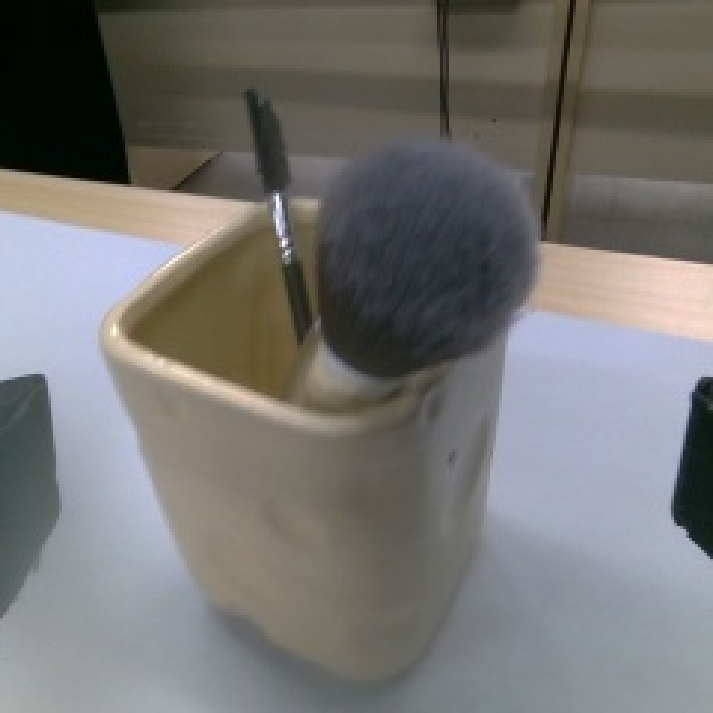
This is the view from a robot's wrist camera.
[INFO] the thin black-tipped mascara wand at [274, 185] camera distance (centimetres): 18.7
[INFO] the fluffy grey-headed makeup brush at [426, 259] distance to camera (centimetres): 8.7
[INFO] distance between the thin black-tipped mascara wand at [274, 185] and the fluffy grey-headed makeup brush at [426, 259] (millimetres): 110
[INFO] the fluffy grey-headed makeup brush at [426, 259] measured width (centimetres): 2.9
